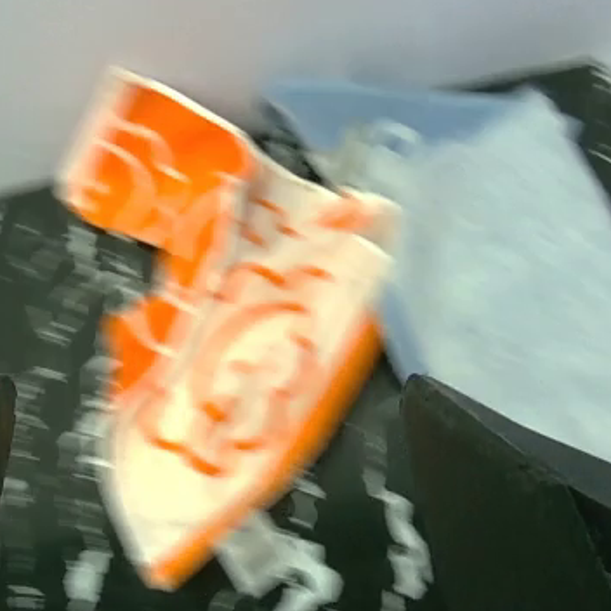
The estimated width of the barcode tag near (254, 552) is 3.6 centimetres.
